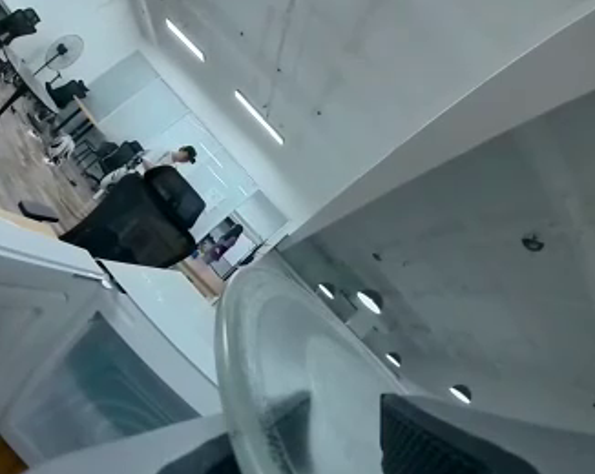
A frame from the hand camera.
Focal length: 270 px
true distance the point at <267, 15> to the point at <263, 438>: 4.2 m.
depth at the point at <179, 50>: 4.6 m.
more remote of the point at <274, 97> and the point at <555, 268>: The point at <274, 97>.
distance between the point at <555, 268> and the point at <274, 97>: 4.5 m.
deeper of the point at <263, 438> and the point at <267, 15>: The point at <267, 15>.
